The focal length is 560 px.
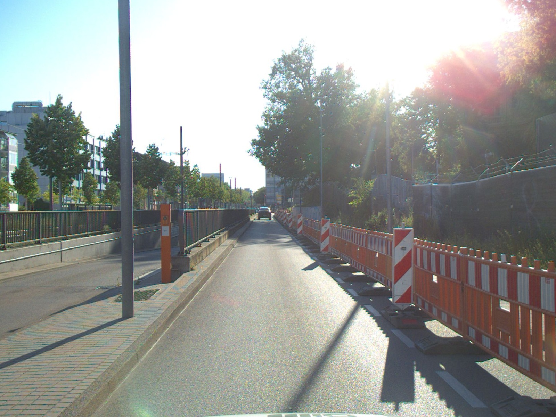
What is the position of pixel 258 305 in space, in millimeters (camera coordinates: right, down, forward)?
(-311, 1495, 9064)

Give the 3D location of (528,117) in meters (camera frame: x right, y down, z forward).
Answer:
(15.77, -5.44, 35.18)

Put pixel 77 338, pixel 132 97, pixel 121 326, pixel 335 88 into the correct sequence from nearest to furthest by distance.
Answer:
1. pixel 77 338
2. pixel 121 326
3. pixel 132 97
4. pixel 335 88

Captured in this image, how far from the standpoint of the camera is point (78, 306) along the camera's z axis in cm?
865

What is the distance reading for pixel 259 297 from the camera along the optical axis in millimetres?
9930

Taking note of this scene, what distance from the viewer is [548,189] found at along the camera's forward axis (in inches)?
507

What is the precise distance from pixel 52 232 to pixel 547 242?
15.3 metres

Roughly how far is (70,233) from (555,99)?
27.6m

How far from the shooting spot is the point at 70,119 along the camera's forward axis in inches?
951

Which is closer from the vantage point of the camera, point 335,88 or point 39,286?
point 39,286

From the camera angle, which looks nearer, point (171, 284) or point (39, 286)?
point (171, 284)

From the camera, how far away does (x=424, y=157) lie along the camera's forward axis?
53.0 m

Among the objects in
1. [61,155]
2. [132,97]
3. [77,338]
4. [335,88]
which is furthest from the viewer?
[335,88]

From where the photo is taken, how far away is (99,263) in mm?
19641

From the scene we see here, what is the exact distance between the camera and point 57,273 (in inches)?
608

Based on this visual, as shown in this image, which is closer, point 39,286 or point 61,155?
point 39,286

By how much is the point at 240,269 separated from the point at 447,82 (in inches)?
1714

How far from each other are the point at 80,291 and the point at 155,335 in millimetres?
5907

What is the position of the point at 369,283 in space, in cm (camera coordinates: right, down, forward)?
(196, 152, 1204)

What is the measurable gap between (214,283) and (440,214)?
11986mm

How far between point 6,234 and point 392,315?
39.6ft

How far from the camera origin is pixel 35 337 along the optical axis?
20.8 ft

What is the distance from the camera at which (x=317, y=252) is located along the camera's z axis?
21206 mm
